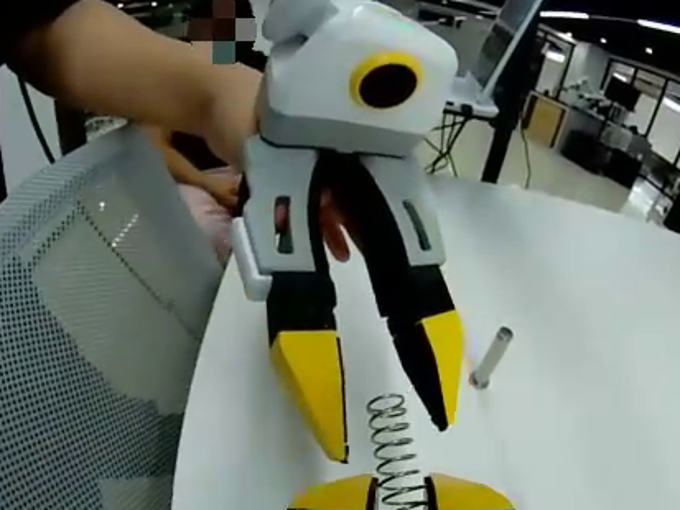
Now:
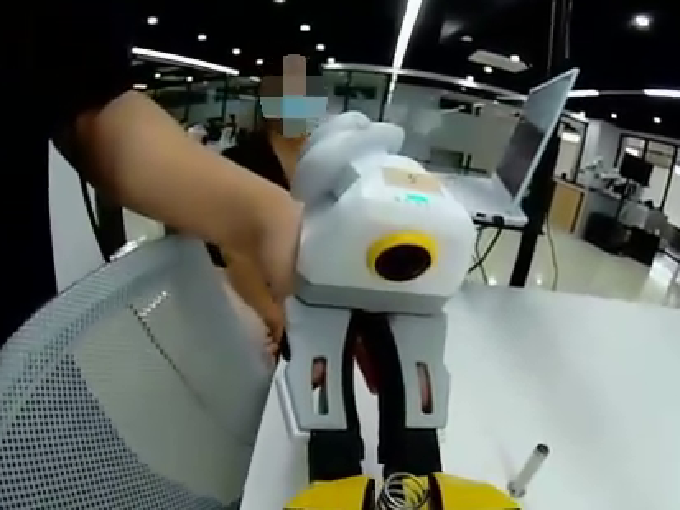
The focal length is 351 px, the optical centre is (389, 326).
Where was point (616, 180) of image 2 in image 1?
[600, 101]
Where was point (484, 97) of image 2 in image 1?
[467, 11]
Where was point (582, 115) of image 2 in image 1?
[568, 36]
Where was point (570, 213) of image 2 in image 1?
[550, 128]
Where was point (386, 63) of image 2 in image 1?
out of view
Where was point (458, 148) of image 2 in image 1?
hidden
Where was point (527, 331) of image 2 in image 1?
[497, 224]
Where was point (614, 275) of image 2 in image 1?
[593, 194]
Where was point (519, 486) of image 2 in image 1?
[483, 375]
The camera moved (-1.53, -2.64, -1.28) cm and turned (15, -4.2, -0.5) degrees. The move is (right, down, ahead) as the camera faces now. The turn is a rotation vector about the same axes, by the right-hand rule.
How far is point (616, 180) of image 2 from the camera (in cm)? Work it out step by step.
Same point in image 1: (600, 101)
Lens distortion: too large to triangulate
Depth ≈ 406.0 cm
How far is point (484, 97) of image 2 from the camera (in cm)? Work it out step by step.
Same point in image 1: (467, 11)
Lens distortion: too large to triangulate
Depth ≈ 462.7 cm
